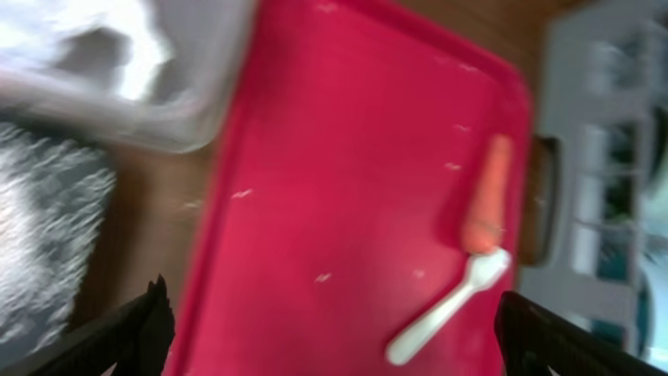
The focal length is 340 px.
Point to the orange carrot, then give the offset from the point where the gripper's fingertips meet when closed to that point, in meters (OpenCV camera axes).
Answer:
(490, 196), offset (0.150, -0.026, 0.227)

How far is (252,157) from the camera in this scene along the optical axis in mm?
266

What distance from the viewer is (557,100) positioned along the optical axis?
0.377m

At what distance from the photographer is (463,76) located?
1.164ft

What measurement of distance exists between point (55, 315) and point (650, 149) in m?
0.476

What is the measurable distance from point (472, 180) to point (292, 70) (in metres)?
0.209

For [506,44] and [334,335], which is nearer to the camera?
[334,335]

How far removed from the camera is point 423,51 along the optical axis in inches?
13.26

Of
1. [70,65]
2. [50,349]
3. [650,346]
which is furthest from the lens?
[650,346]

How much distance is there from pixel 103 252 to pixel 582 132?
437mm

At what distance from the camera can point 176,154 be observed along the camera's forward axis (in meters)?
0.248

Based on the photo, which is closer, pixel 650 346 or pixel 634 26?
pixel 650 346

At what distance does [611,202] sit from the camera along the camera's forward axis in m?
0.314

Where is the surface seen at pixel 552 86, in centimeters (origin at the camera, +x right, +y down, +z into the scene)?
(25.4, -12.0, 39.0)

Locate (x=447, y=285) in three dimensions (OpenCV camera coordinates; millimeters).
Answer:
(109, 93, 326)

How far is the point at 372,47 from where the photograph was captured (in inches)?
12.38

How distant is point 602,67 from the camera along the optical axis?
34.4 cm

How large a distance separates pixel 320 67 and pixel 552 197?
11.30 inches
